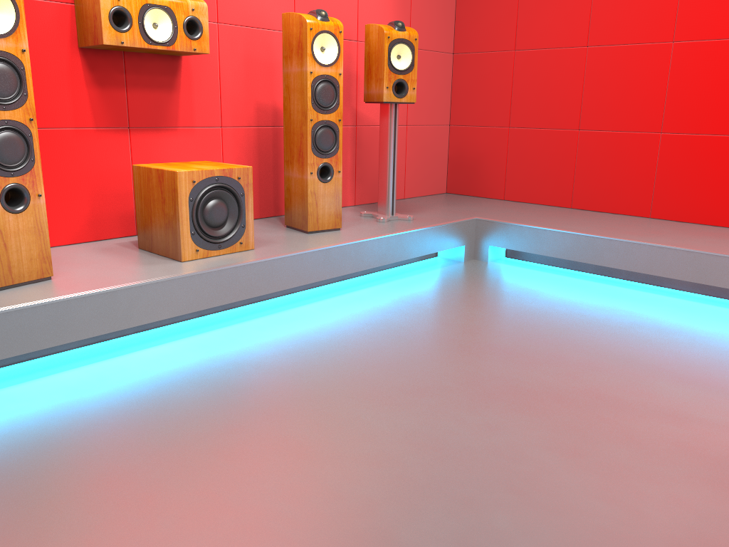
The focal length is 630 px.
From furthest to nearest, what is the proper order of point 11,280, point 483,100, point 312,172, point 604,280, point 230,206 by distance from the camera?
point 483,100, point 604,280, point 312,172, point 230,206, point 11,280

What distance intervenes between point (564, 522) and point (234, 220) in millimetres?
1792

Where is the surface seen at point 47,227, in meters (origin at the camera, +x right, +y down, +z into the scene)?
(-1.10, -0.16, 2.18)

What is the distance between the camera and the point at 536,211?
396 cm

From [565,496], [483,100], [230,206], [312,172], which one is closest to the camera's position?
[565,496]

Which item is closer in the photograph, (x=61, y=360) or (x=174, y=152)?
(x=61, y=360)

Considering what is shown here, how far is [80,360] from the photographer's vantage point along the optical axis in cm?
216

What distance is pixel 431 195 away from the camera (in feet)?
15.2

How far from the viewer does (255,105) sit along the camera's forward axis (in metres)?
3.36

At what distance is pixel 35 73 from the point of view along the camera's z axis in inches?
100

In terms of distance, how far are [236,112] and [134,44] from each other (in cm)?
75

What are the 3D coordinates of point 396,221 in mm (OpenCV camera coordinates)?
(182, -293, 3538)

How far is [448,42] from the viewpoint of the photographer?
14.6 feet

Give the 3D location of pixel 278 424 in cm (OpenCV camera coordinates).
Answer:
(-24, 42, 175)

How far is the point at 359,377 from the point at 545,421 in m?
0.60

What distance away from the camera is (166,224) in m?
2.54

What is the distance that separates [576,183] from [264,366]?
8.95ft

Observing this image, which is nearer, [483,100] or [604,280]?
[604,280]

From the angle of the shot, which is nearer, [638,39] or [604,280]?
[604,280]

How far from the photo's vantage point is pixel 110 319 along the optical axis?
214cm

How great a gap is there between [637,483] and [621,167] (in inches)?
109

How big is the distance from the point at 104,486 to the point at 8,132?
1.22 meters

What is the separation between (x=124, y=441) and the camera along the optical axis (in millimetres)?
1651
